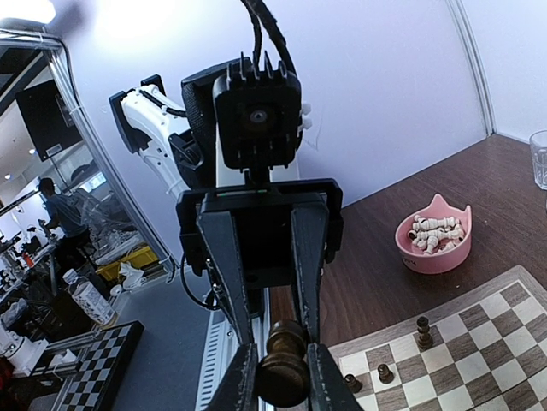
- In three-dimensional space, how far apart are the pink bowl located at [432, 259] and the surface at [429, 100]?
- 19.2 inches.
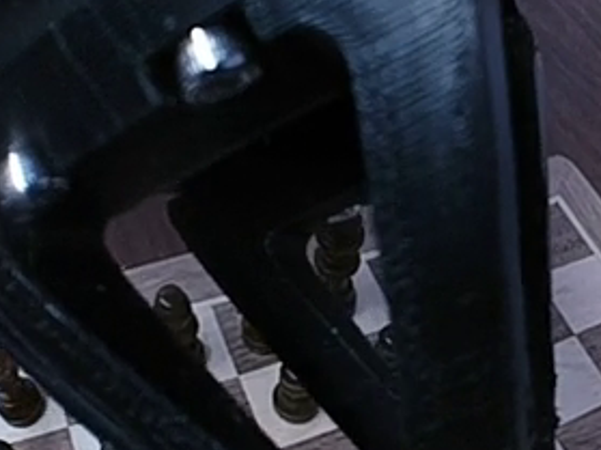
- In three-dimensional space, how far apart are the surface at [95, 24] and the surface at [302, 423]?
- 7.9 inches.
